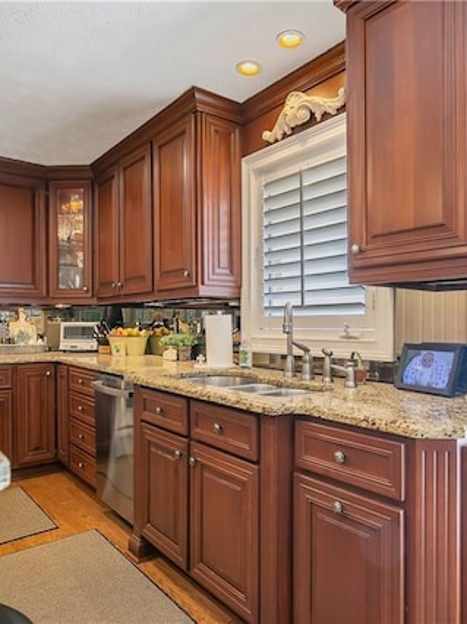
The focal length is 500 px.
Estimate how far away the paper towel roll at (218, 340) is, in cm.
279.9
